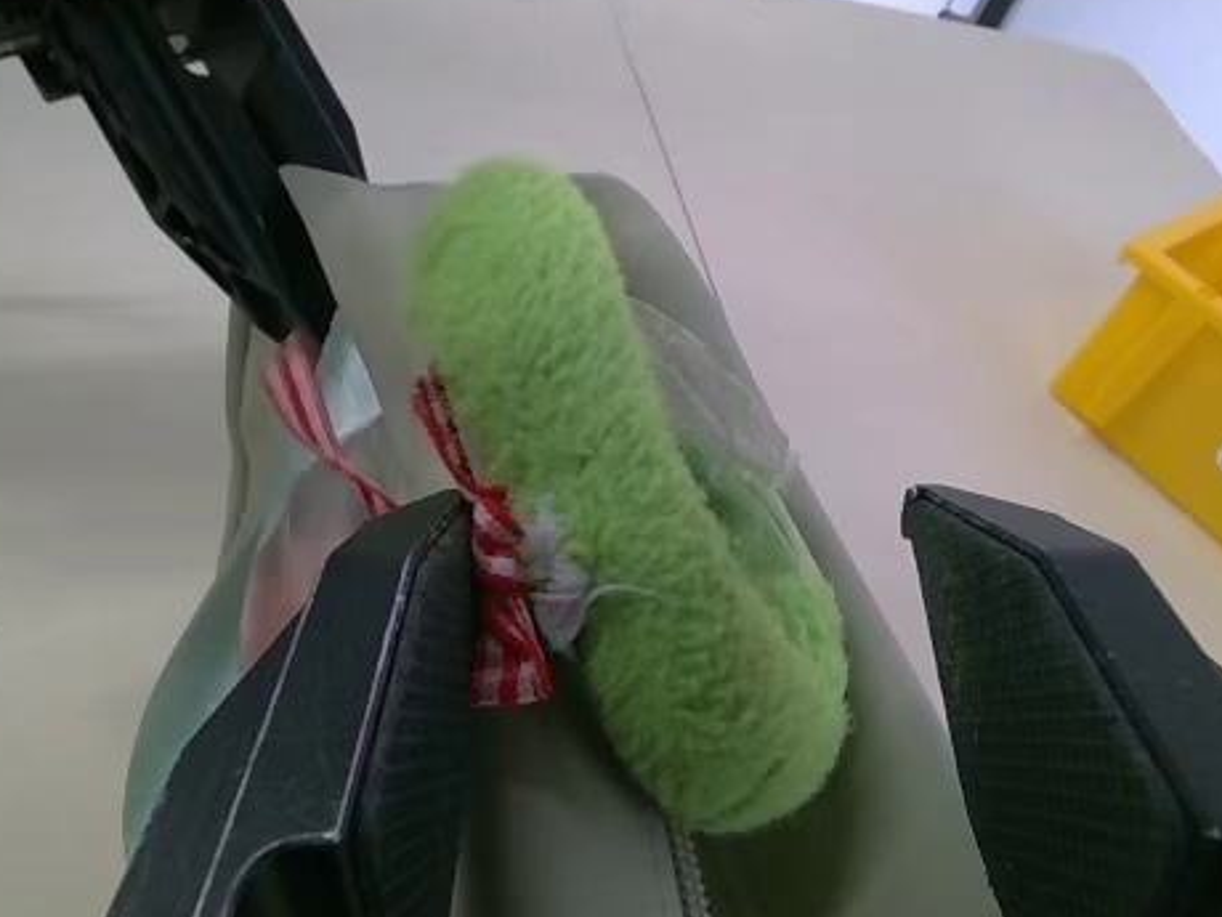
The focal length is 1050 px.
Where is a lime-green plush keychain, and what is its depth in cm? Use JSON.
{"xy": [713, 657], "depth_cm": 9.0}
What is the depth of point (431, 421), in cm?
9.9
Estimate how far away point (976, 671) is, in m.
0.084
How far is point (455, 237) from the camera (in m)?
0.097
